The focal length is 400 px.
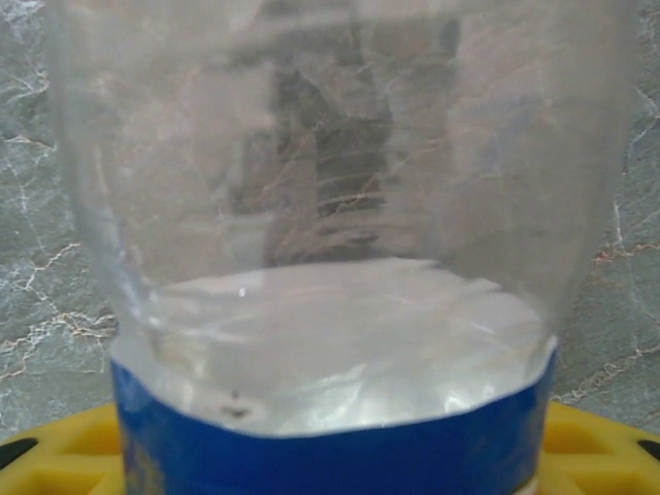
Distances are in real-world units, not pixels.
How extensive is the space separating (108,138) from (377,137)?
5.6 centimetres

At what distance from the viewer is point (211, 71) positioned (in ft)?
0.266

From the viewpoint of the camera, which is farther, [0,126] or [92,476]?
[0,126]

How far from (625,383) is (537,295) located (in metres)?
0.033

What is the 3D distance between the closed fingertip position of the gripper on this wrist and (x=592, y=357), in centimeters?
6.2

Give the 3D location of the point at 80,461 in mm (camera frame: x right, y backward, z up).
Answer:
(-37, -58, -32)

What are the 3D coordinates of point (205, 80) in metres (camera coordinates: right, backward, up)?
(-0.026, -0.081, 0.033)

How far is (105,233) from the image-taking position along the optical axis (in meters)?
0.086

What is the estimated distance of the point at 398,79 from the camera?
83 mm

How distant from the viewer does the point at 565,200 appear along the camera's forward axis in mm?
89

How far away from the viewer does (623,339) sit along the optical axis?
9.5cm

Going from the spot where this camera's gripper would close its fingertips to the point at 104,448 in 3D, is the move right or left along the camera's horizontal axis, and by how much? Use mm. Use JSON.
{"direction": "left", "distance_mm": 41}

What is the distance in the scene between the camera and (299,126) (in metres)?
0.084

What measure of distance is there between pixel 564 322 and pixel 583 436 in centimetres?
3.3

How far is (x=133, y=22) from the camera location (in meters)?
0.079

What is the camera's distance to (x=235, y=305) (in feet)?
0.289

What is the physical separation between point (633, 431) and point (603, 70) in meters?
0.070

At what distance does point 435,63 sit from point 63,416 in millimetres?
115

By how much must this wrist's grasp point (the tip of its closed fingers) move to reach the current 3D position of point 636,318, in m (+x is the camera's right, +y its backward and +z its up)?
(0.071, -0.001, 0.018)

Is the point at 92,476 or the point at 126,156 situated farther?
the point at 126,156

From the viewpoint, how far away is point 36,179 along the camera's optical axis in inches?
3.30

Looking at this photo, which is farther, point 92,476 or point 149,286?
point 149,286

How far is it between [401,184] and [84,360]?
0.082m

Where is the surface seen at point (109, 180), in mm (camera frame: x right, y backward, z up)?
(-47, -84, 13)
